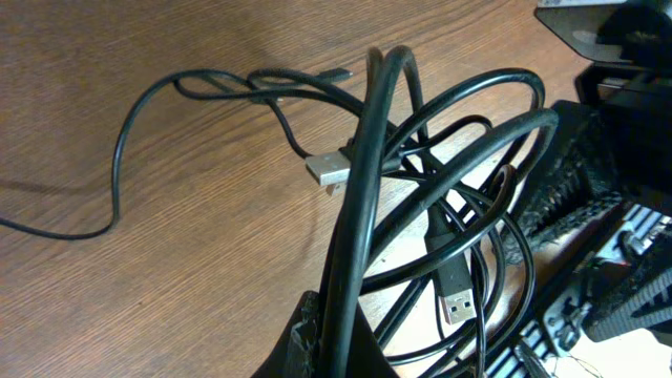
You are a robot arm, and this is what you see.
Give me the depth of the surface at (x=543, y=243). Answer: 177 millimeters.
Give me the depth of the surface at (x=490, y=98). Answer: 385 millimeters.
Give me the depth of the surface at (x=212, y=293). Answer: 267 millimeters.
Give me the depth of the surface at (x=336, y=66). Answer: 307 millimeters.
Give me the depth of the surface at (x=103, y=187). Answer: 236 millimeters.
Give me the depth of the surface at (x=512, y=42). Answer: 399 millimeters.
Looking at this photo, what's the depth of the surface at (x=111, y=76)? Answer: 238 millimeters.
